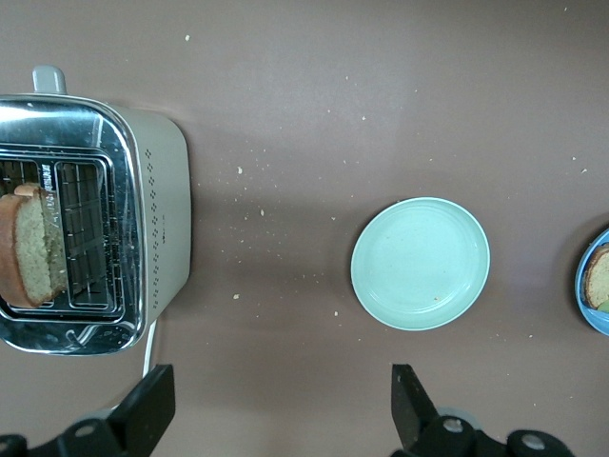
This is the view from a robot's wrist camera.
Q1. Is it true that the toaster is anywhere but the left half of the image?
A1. no

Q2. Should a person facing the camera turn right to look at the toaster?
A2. yes

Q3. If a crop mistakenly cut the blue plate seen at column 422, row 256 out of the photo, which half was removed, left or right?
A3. right

